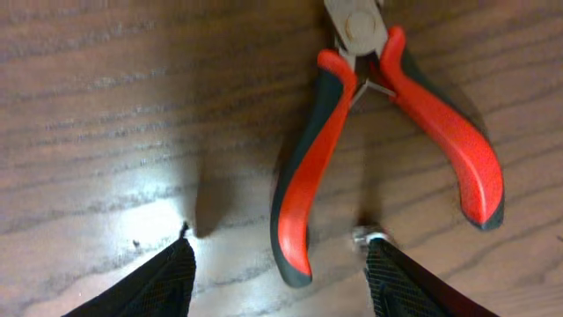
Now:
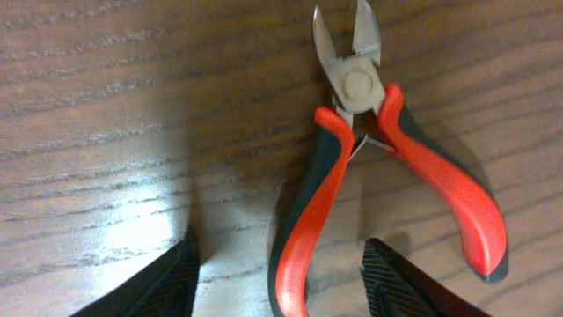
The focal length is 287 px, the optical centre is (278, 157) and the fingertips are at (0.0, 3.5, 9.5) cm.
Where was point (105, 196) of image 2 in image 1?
[111, 143]
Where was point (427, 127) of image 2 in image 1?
[428, 74]
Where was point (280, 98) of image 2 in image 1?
[283, 43]
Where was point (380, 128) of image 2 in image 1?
[382, 71]
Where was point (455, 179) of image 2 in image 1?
[455, 125]
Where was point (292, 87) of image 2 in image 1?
[295, 33]
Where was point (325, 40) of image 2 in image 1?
out of view
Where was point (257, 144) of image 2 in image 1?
[260, 90]
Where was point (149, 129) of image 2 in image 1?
[154, 74]
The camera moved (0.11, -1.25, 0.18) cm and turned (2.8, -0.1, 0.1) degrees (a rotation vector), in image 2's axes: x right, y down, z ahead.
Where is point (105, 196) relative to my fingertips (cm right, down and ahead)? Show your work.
In image 1: (111, 143)
Lens distortion: small
With the camera's turn undone = (111, 143) rotated by (-2.8, 0.1, -0.1) degrees = (112, 157)
Parallax in y = 157 - 196 = -39 px
Pixels from centre = 157 - 157 = 0 px
Depth = (focal length · move down - pixels from centre · move ahead) / parallax = (287 · (-1.25) - 0 · 0.18) / (-39) = (-358.75 - 0) / (-39) = -358.75 / (-39) = 9.2 cm
Right of the camera = (x - centre x) · depth / focal length = (105 - 278) · 9.2 / 287 = -5.5 cm
Down from the camera = (y - centre y) · depth / focal length = (196 - 157) · 9.2 / 287 = 1.3 cm
From the fingertips = (right, down, depth) - fingertips = (-5.5, 1.3, 9.2) - (0.0, 3.5, 9.5) = (-5.5, -2.2, -0.3) cm
Between the fingers? no
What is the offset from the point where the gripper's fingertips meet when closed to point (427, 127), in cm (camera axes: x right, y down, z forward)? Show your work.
In image 1: (428, 74)
Lens distortion: small
With the camera's turn undone = (428, 74) rotated by (-2.8, 0.1, -0.1) degrees = (427, 89)
Parallax in y = 89 - 127 = -38 px
Pixels from centre = 89 - 157 = -68 px
Depth = (focal length · move down - pixels from centre · move ahead) / parallax = (287 · (-1.25) - (-68) · 0.18) / (-38) = (-358.75 - (-12.24)) / (-38) = -346.51 / (-38) = 9.1 cm
Right of the camera = (x - centre x) · depth / focal length = (427 - 278) · 9.1 / 287 = 4.7 cm
Down from the camera = (y - centre y) · depth / focal length = (127 - 157) · 9.1 / 287 = -1.0 cm
From the fingertips = (right, down, depth) - fingertips = (4.7, -1.0, 9.1) - (0.0, 3.5, 9.5) = (4.7, -4.5, -0.4) cm
Between the fingers? no
